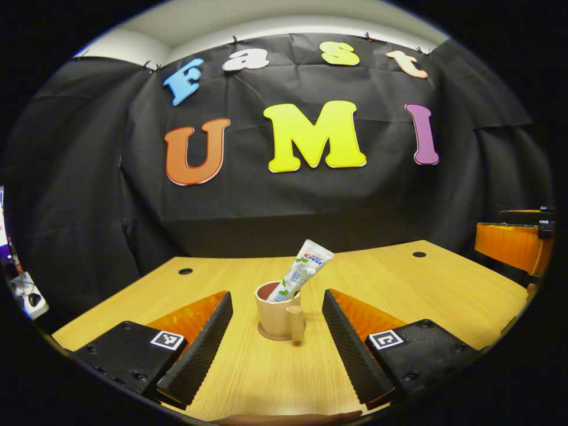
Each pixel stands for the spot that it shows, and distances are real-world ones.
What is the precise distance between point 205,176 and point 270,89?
0.463 metres

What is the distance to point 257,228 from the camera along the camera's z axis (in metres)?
0.661

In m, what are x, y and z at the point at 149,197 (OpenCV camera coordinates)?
(-0.531, -0.075, 0.612)

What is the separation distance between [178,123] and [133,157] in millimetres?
246

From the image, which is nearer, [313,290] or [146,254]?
[313,290]

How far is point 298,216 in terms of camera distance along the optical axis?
659 millimetres

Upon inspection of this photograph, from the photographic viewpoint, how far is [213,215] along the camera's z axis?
0.647m

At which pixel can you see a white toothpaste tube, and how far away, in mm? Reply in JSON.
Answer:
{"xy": [299, 276], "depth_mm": 262}

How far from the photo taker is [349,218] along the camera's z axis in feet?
2.155

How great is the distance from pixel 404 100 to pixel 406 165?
343 mm

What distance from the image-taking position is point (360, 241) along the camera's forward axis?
0.674 metres

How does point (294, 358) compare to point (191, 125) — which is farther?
point (191, 125)

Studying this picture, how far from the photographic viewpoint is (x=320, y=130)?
1.996 ft

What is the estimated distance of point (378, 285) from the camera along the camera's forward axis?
1.330 ft

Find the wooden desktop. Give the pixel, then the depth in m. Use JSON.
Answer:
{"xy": [412, 289], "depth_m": 0.350}

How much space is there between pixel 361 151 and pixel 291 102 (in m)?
0.332

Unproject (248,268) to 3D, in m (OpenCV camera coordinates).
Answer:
(-0.111, 0.200, 0.564)

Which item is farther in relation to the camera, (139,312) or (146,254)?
(146,254)

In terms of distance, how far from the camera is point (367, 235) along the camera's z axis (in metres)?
0.667

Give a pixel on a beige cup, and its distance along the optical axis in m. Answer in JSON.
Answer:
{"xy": [276, 316], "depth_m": 0.253}
